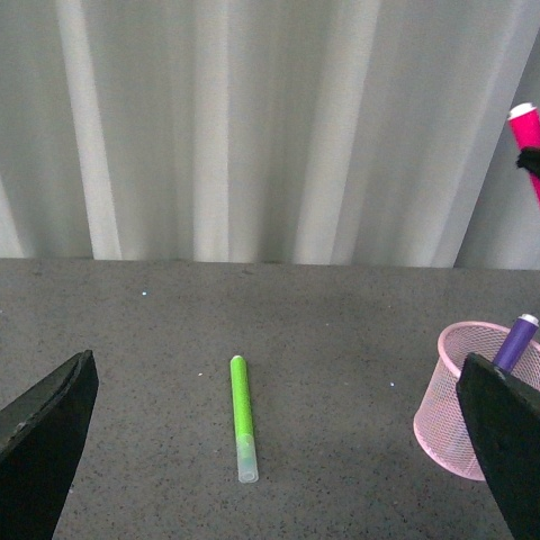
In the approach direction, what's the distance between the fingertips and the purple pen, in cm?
20.7 cm
